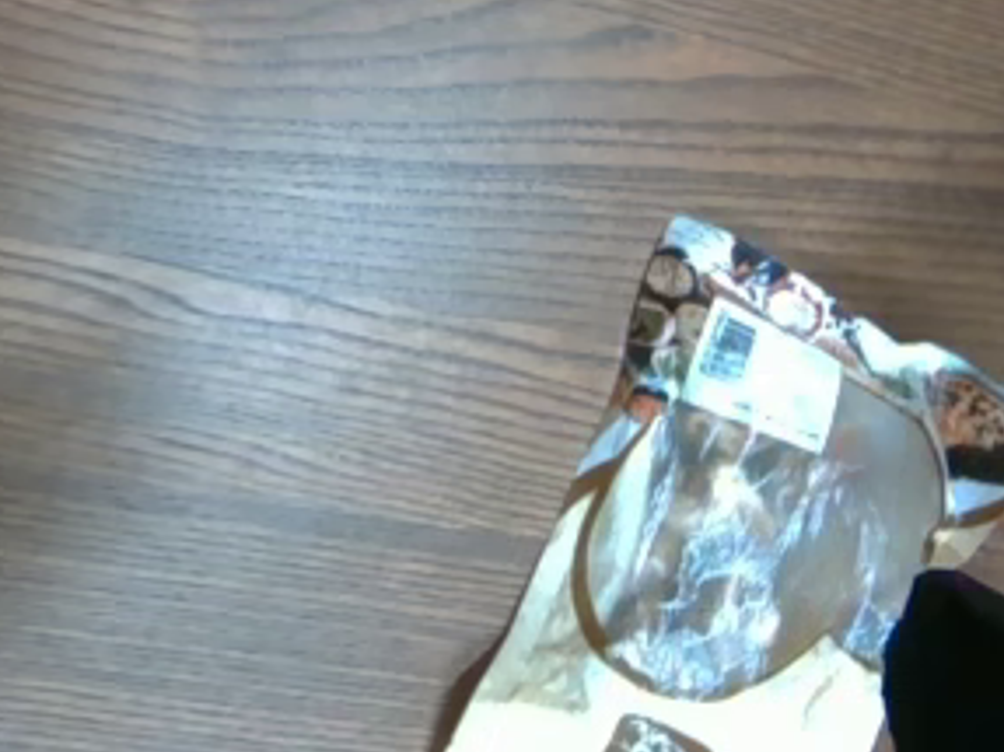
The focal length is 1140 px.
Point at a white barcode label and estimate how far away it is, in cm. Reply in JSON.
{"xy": [764, 382], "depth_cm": 42.7}
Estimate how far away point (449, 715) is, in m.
0.387
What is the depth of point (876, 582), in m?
0.434
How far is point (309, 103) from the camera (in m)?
0.390
